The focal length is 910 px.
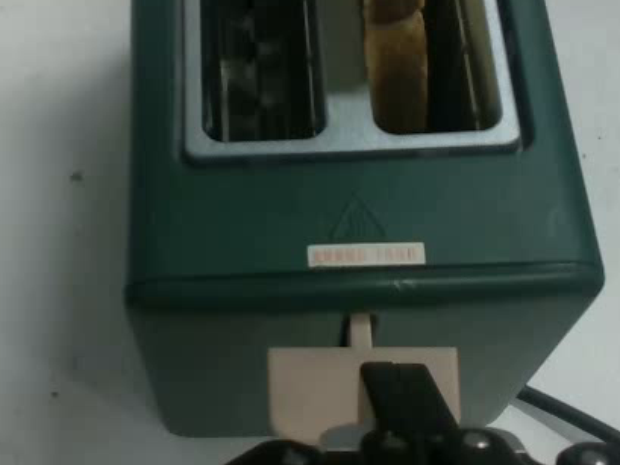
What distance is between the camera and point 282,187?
0.245 meters

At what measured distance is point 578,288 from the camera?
0.243m

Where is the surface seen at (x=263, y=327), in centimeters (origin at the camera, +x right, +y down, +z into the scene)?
(-1.3, 2.6, 24.7)

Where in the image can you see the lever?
[311, 393]

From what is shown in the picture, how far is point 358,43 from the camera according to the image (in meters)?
0.266

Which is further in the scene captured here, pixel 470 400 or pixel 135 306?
pixel 470 400

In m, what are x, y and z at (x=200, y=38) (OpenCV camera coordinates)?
(-0.032, -0.058, 0.271)

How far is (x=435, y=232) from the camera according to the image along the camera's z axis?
24.2cm

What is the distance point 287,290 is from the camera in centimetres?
23.5

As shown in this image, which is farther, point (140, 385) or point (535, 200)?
point (140, 385)

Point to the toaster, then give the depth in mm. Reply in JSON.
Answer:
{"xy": [364, 209], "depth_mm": 244}

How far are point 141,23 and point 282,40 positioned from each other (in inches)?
4.08

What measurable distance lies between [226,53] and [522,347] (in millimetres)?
173

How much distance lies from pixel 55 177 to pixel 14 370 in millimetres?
96

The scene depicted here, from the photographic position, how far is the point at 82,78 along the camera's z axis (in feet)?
1.493

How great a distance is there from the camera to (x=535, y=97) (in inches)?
10.38

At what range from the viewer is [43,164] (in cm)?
43.3

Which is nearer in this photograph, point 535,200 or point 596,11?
point 535,200

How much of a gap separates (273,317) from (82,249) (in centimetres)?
19.8
